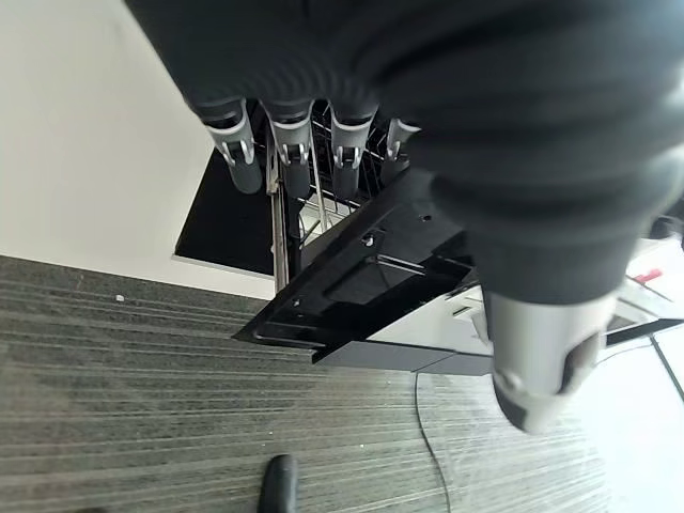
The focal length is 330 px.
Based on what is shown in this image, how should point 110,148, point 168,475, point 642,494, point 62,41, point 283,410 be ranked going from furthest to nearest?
point 642,494
point 283,410
point 168,475
point 110,148
point 62,41

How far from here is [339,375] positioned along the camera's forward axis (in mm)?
818

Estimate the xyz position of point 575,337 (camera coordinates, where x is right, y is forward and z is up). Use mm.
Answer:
(52, 76, -15)

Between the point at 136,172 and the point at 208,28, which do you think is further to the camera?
the point at 136,172

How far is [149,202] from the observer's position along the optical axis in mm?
507

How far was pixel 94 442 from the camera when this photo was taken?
0.512 meters

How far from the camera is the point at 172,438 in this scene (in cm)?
57.0

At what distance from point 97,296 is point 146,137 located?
1.132ft

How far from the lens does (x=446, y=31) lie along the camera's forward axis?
0.050m

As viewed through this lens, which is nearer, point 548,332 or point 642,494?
point 548,332

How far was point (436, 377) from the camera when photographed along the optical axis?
101.0cm

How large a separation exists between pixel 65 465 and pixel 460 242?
24.64 inches

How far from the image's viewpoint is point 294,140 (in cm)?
14.5

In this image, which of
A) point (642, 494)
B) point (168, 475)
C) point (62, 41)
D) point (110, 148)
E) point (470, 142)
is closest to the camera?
point (470, 142)

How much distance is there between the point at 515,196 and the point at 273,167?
0.321m

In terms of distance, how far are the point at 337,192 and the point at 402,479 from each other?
2.718ft

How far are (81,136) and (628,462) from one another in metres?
2.113

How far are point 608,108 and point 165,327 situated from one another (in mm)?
717

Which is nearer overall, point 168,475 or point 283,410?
point 168,475

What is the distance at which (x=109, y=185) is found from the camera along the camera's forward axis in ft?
1.549

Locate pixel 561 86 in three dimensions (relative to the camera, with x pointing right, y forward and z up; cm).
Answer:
(3.2, 4.9, 2.7)

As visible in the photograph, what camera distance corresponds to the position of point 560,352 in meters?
0.078

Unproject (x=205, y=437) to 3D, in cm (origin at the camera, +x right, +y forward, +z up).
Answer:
(-25.2, 59.8, -29.4)
